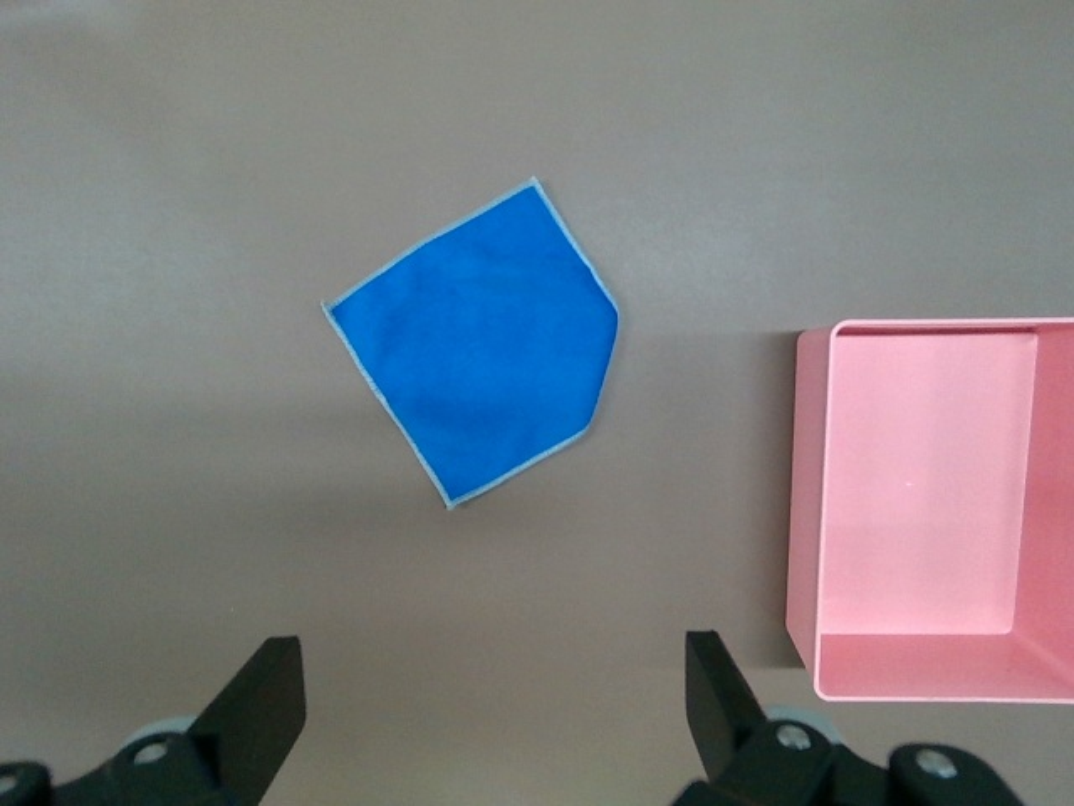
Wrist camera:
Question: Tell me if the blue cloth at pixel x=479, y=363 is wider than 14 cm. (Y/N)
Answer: Y

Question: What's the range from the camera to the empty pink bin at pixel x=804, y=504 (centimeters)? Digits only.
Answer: 58.5

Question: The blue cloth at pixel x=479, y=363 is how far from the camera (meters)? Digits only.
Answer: 0.624

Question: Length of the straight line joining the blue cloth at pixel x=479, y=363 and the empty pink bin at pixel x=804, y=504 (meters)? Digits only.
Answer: 0.327

